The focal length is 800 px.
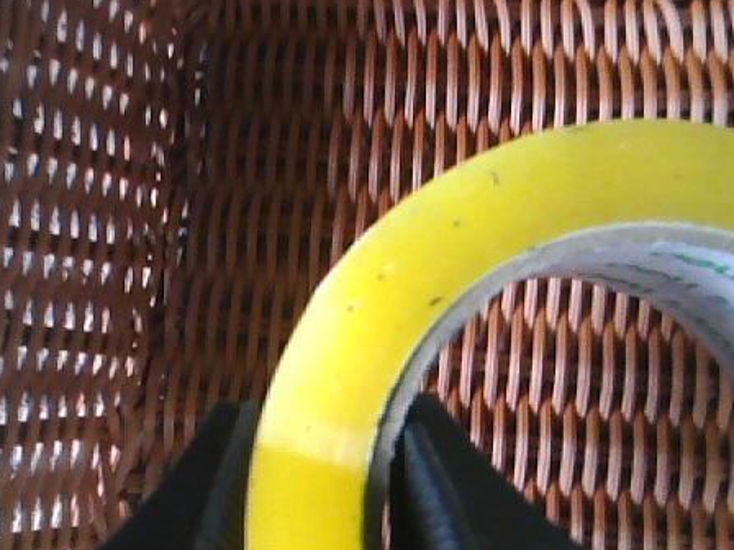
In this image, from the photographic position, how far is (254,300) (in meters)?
0.209

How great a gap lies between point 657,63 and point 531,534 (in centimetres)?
16.6

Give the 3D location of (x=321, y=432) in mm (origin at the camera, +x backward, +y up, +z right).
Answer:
(-98, -19, -5)

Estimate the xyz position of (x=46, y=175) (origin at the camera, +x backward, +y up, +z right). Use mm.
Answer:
(-184, 23, -74)

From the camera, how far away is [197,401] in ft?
0.673

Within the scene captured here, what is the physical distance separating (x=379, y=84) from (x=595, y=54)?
0.188 ft

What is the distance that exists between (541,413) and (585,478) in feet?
0.060

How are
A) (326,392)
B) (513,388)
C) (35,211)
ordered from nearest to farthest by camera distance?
1. (326,392)
2. (35,211)
3. (513,388)

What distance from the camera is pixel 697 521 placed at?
0.195 m

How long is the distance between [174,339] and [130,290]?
1.7 centimetres

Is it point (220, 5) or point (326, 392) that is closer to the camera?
point (326, 392)

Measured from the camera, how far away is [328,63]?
8.51 inches

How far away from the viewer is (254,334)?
8.17 inches

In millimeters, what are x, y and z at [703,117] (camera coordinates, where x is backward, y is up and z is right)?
(-207, 40, 85)

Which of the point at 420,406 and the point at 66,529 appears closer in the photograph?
the point at 420,406

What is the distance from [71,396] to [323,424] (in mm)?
114

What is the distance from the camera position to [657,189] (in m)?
0.101

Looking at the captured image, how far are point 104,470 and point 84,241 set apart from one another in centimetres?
5.7

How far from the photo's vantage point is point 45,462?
18.4 cm

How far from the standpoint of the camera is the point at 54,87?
0.186 metres

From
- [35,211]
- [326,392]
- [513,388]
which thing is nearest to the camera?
[326,392]

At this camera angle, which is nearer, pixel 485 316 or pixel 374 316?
pixel 374 316

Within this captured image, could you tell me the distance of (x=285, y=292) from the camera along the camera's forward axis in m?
0.210
